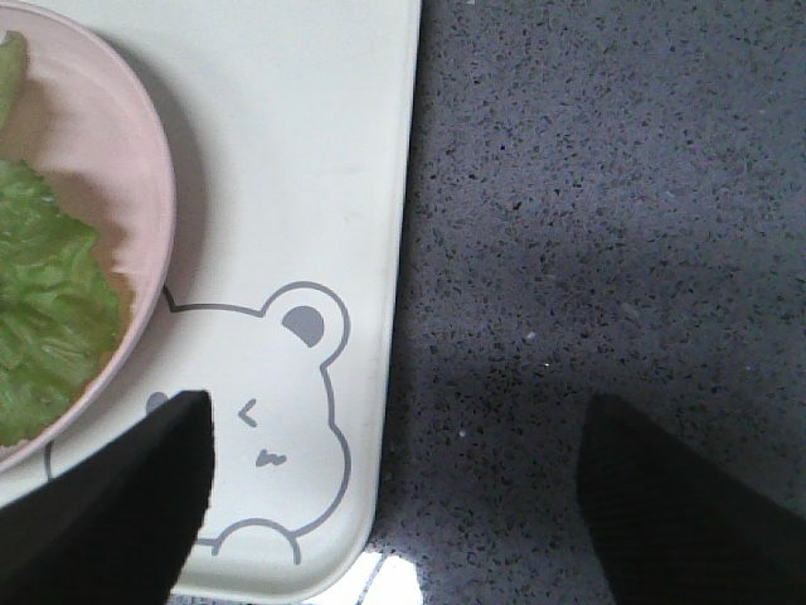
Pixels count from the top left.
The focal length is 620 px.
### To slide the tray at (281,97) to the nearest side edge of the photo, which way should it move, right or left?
left

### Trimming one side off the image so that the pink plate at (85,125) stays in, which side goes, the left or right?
right

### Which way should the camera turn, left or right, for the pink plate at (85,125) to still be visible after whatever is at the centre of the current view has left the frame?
left

